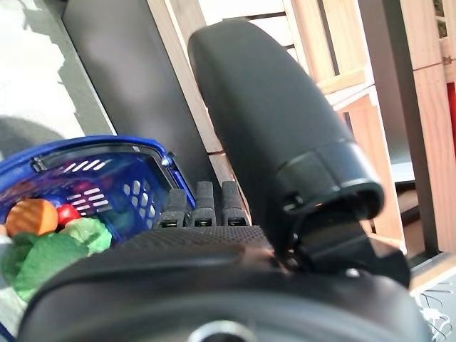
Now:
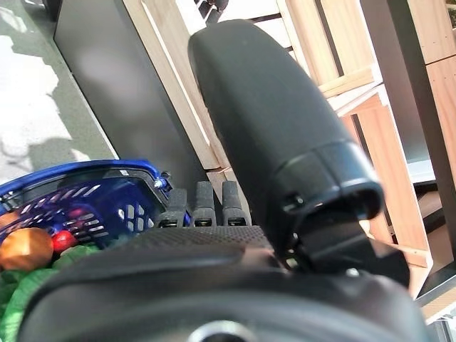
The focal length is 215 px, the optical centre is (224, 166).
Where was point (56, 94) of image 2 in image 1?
[62, 73]
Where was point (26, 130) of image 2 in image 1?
[32, 106]
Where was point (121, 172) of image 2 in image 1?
[133, 147]
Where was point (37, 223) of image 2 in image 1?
[42, 195]
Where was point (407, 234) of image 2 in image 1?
[385, 226]
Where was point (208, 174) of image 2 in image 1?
[210, 157]
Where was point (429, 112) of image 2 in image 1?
[413, 114]
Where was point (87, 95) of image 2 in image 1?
[92, 76]
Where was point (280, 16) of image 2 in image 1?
[284, 14]
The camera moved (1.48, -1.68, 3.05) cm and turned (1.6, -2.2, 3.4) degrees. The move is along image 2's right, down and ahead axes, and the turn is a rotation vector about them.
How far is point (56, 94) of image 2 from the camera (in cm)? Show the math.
Same point in image 1: (62, 73)
Lens distortion: small
With the camera's turn undone = (62, 73) rotated by (-1.6, 2.2, -3.4) degrees = (71, 92)
Parallax in x = 71 - 56 = 15 px
Pixels from centre = 71 - 224 = -153 px
Depth = (focal length · move right - pixels from centre · move ahead) / parallax = (215 · 1.48 - (-153) · 3.05) / 15 = (318.2 - (-466.65)) / 15 = 784.85 / 15 = 52.3 cm
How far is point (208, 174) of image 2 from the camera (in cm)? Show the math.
Same point in image 1: (210, 157)
Lens distortion: small
With the camera's turn undone = (210, 157) rotated by (-1.6, 2.2, -3.4) degrees = (218, 164)
Parallax in x = 218 - 208 = 10 px
Pixels from centre = 218 - 224 = -6 px
Depth = (focal length · move right - pixels from centre · move ahead) / parallax = (215 · 1.48 - (-6) · 3.05) / 10 = (318.2 - (-18.3)) / 10 = 336.5 / 10 = 33.6 cm
